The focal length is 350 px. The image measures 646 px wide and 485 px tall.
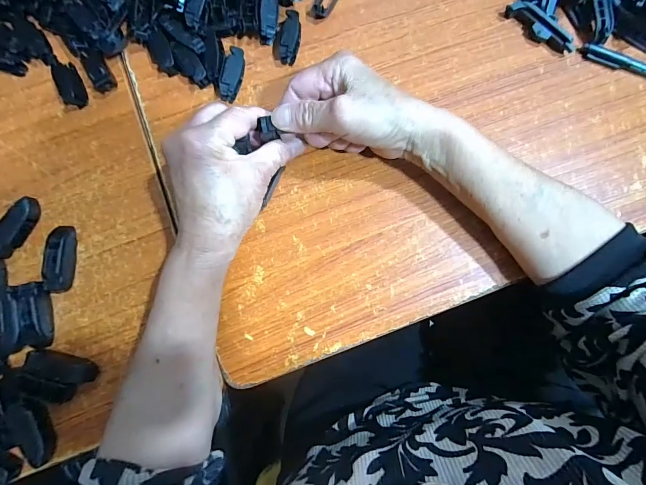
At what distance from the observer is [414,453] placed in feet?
0.840

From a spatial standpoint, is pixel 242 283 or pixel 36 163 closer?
pixel 242 283

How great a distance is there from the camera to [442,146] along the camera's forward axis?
263 mm

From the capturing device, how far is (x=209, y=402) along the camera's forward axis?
0.933ft

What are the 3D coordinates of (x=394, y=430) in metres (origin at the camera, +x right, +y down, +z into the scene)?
(0.060, 0.155, 0.291)

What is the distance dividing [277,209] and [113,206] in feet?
0.501

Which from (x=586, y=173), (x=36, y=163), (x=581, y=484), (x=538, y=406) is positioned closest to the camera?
(x=581, y=484)

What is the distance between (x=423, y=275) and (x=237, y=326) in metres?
0.171

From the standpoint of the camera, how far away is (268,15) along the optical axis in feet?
1.104

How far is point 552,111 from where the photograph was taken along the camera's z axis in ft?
1.060

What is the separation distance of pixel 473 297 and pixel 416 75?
22.1 cm

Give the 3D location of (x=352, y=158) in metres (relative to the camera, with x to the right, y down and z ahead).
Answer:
(0.030, -0.080, 0.330)

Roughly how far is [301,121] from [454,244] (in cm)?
17.2

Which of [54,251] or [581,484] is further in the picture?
[54,251]

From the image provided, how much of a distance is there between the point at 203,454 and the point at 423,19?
0.436m

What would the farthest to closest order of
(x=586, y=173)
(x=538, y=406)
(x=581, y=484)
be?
(x=586, y=173) → (x=538, y=406) → (x=581, y=484)

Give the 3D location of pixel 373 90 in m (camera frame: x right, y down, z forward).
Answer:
(0.037, -0.110, 0.249)

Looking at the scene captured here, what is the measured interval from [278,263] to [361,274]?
7.6 cm

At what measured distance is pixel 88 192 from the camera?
344 millimetres

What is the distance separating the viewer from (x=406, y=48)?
340mm

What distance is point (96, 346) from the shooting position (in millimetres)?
327

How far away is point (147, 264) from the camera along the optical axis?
33.2cm
